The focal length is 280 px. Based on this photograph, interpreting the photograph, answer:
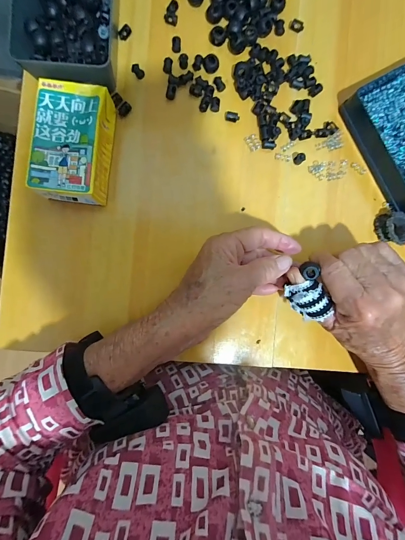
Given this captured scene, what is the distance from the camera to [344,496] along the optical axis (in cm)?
20.6

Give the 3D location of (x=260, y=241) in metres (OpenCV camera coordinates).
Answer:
(0.053, -0.026, 0.257)

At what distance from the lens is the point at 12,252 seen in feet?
0.958

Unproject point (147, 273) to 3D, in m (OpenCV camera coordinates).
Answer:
(-0.060, 0.004, 0.305)

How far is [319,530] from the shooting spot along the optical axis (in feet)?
0.592

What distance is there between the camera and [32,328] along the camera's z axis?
0.293m

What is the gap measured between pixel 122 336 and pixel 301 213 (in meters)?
0.230

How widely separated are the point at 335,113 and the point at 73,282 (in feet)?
1.150

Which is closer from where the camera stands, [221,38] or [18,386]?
[18,386]

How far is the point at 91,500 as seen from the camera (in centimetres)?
18.4

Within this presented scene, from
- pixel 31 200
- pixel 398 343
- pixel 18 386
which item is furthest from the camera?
pixel 31 200

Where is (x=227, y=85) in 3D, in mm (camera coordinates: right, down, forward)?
(28, -207, 309)

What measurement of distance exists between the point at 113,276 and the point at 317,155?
267 millimetres

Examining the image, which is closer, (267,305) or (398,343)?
(398,343)

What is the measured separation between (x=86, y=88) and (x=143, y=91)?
68mm

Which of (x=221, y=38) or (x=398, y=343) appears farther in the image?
(x=221, y=38)

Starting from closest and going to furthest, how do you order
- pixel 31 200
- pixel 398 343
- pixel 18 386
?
pixel 18 386, pixel 398 343, pixel 31 200

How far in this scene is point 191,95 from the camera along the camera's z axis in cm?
30.7

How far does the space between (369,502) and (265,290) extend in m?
0.181

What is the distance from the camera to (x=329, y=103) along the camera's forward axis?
31.7 cm

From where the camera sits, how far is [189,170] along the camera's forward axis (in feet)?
1.018

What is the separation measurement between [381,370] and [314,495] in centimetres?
12.5

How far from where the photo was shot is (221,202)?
0.309m
